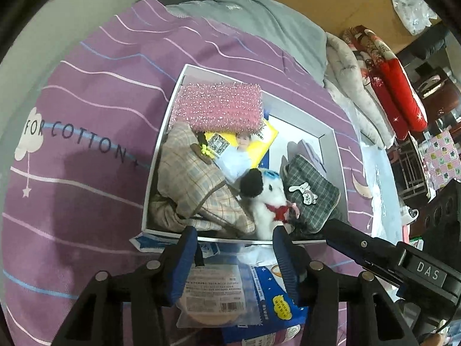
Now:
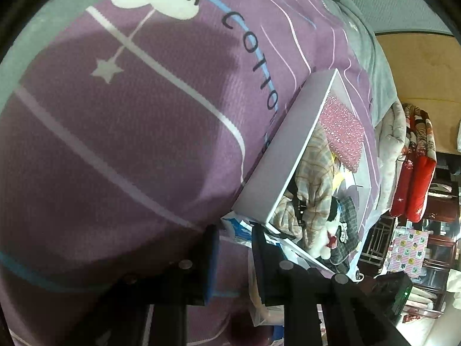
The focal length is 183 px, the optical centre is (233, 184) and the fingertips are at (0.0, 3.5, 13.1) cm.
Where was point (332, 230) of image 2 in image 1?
[278, 200]
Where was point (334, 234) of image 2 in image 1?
[283, 203]
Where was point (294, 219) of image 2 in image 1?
[174, 216]
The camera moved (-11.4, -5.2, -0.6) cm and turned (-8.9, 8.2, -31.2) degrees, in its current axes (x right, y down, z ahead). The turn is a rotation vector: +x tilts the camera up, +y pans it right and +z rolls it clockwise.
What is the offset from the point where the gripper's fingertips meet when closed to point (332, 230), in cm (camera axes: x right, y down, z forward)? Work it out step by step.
Match in image 1: (278, 200)
Lens distortion: too large to triangulate
Depth ≈ 19.4 cm
Right of the camera ≈ 12.1 cm
Down from the camera ≈ 5.6 cm
From the fingertips = (right, down, depth) - fingertips = (12.1, 5.6, 19.4) - (0.0, 3.5, 13.1) = (12.1, 2.1, 6.3) cm
Between the fingers? no
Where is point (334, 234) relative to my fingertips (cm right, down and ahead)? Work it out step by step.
Match in image 1: (283, 203)
Lens distortion: too large to triangulate
Depth ≈ 19.8 cm
Right of the camera ≈ 12.6 cm
Down from the camera ≈ 6.3 cm
From the fingertips = (right, down, depth) - fingertips = (12.6, 6.3, 19.8) - (0.0, 3.5, 13.1) = (12.6, 2.8, 6.7) cm
Between the fingers? no
